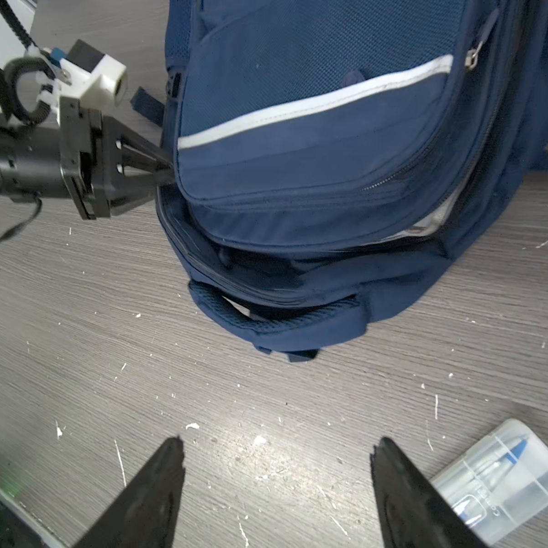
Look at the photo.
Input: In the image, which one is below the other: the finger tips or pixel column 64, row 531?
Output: pixel column 64, row 531
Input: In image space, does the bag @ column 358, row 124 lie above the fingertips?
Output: yes
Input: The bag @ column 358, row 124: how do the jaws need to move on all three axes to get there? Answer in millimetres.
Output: right 41 mm, up 81 mm, forward 116 mm
